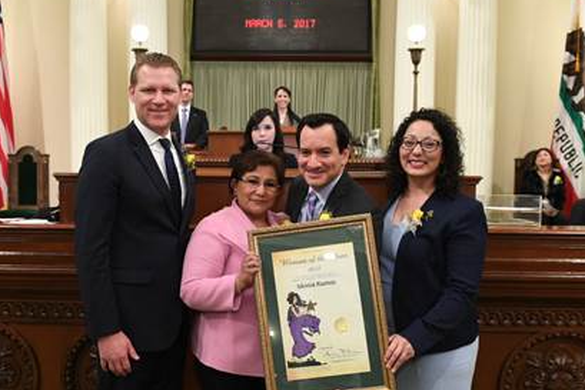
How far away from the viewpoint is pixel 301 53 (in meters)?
10.8

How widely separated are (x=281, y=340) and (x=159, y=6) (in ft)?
28.6

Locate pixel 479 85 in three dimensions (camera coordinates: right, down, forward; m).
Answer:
(2.82, -1.65, 9.78)

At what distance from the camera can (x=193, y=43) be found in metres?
10.7

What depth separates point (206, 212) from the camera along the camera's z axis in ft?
9.83

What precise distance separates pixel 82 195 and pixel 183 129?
5362mm

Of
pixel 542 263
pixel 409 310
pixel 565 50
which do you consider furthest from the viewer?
pixel 565 50

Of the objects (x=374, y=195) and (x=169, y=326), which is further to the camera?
(x=374, y=195)

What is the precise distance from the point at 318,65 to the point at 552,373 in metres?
8.46

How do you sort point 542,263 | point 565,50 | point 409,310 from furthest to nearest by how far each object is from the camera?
point 565,50, point 542,263, point 409,310

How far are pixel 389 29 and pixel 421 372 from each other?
9.34 metres

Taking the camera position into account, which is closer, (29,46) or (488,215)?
(488,215)

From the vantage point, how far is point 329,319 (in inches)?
81.2

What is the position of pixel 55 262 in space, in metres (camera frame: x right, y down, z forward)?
(-1.12, 0.32, 2.88)

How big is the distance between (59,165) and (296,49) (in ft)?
14.4

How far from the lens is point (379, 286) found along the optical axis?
207 centimetres

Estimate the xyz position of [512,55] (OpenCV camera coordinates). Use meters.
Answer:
(3.59, -2.28, 10.62)

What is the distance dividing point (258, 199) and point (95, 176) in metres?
0.58

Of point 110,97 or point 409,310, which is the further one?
point 110,97

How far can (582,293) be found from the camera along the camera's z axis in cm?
294

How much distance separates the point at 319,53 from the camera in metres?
10.8

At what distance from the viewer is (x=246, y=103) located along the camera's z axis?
1099cm

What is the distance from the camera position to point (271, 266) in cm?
205
